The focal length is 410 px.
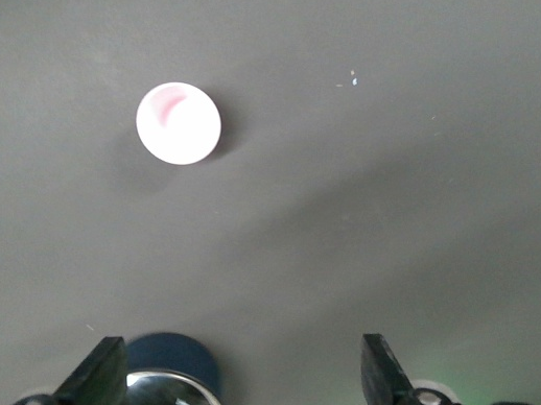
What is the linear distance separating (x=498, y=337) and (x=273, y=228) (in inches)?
15.38

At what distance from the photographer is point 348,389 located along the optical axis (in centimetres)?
58.5

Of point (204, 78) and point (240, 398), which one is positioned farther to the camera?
point (240, 398)

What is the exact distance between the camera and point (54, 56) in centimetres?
42.3

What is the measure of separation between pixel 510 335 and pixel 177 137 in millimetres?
559

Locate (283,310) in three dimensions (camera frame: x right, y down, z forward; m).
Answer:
(0.017, 0.144, 0.536)

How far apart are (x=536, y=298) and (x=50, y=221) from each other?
668 millimetres

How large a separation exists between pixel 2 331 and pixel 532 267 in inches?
28.03

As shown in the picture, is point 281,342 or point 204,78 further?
point 281,342

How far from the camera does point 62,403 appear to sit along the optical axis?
0.374 ft

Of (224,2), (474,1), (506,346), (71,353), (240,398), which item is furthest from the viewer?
(506,346)

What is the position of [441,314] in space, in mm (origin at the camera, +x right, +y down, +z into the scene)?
(244, 160, 573)

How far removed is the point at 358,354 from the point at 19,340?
0.45 m

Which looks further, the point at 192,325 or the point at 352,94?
the point at 192,325

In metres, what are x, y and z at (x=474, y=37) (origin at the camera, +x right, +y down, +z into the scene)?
(0.242, -0.196, 0.478)

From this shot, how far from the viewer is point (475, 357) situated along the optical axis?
60.2cm

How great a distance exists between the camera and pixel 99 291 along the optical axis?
49.5 centimetres

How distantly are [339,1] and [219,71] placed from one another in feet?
0.50

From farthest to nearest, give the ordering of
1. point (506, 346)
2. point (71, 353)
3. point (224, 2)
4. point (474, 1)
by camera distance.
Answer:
1. point (506, 346)
2. point (71, 353)
3. point (474, 1)
4. point (224, 2)

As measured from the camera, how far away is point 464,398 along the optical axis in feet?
2.03

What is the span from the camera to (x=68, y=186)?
45.8cm

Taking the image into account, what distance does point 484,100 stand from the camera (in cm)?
50.0

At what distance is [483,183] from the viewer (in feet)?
1.74
